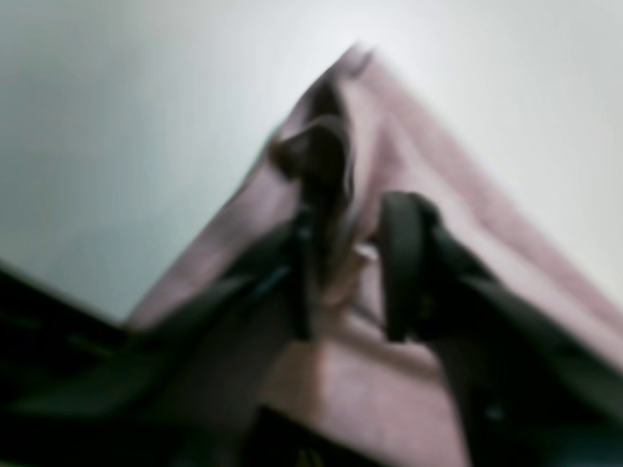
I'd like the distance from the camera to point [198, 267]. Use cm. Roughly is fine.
14 centimeters.
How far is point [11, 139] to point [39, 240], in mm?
35 millimeters.
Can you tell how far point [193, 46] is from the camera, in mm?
145 millimeters.
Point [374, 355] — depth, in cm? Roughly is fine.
15 centimeters.
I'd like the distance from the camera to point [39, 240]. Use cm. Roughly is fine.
13 centimeters.
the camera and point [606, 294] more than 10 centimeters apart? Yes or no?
Yes.
